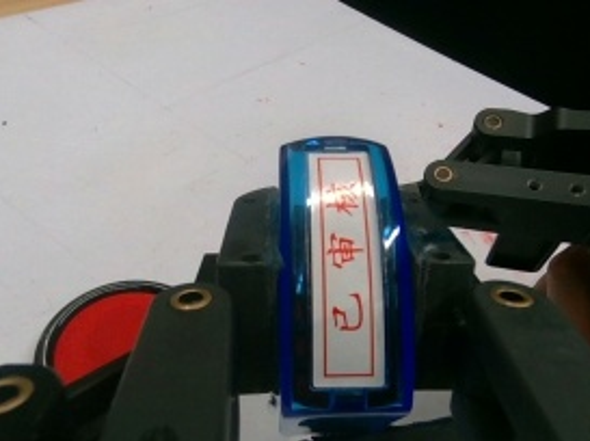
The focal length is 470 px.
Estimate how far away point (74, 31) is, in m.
0.348
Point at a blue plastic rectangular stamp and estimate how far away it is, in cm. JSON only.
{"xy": [344, 275], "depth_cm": 8.8}
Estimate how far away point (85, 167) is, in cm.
26.1
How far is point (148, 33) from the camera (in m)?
0.368
